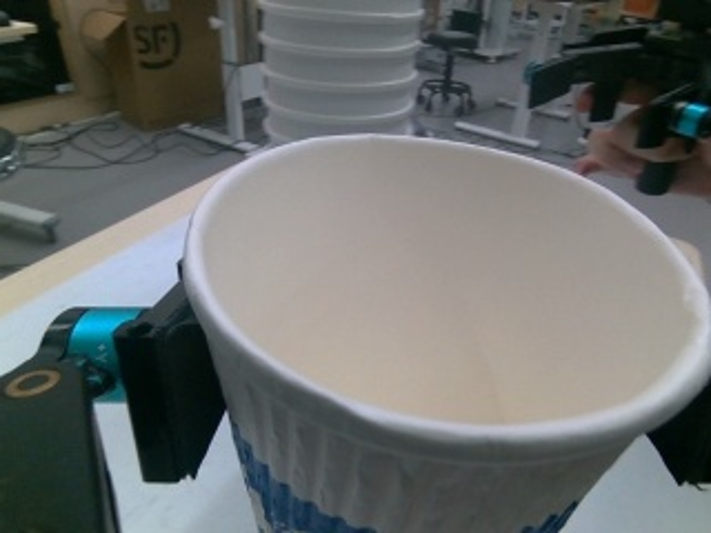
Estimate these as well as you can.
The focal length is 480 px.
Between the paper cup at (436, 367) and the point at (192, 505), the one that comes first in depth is the paper cup at (436, 367).
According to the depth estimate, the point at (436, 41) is 299 centimetres from the camera.
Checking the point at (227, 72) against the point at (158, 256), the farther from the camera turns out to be the point at (227, 72).
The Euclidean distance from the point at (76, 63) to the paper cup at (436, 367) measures 291 centimetres.
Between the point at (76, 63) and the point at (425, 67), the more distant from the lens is the point at (425, 67).
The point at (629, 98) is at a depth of 31 centimetres.
